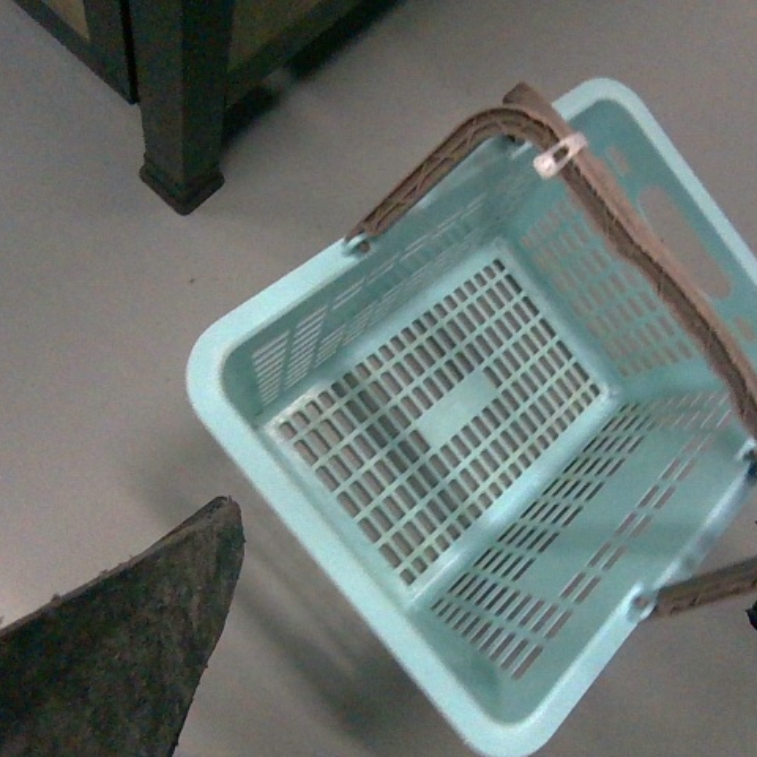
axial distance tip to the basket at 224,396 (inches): 7.5
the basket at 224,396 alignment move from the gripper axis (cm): 11.4 left; 9.1 down
